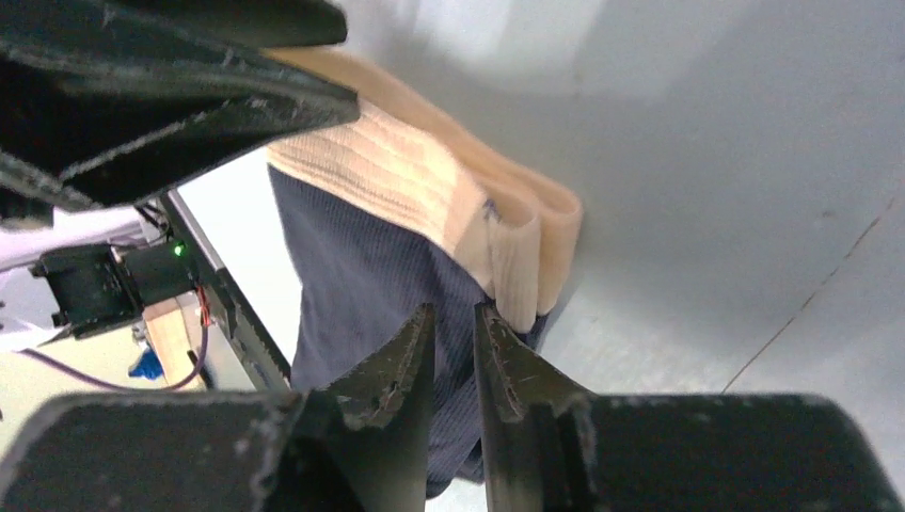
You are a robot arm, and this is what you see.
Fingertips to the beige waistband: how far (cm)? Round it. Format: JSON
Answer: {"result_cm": 5}
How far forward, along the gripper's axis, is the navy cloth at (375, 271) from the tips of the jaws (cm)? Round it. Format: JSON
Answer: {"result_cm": 3}
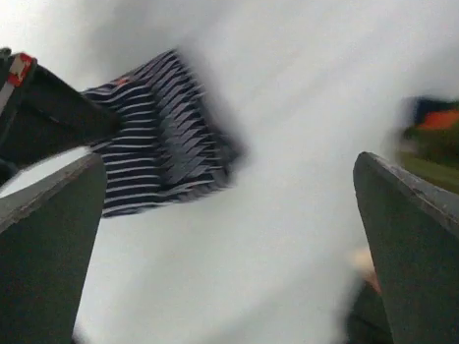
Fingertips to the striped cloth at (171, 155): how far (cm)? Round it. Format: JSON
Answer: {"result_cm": 17}
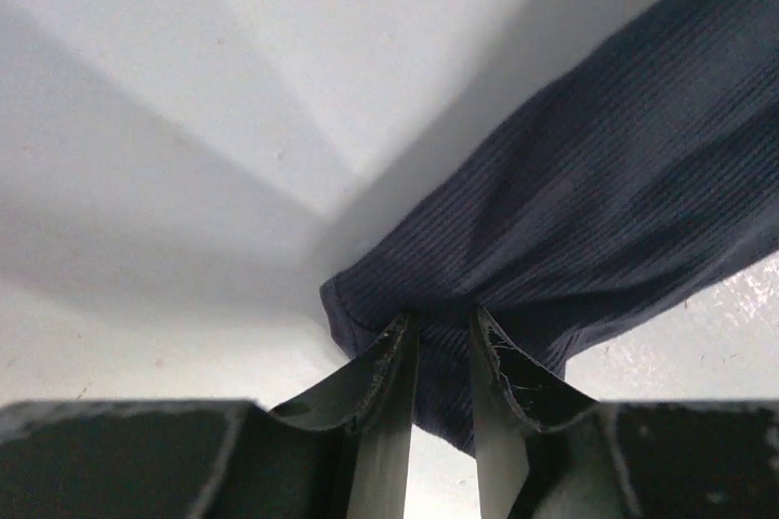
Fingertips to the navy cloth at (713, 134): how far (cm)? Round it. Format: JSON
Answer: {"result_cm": 10}
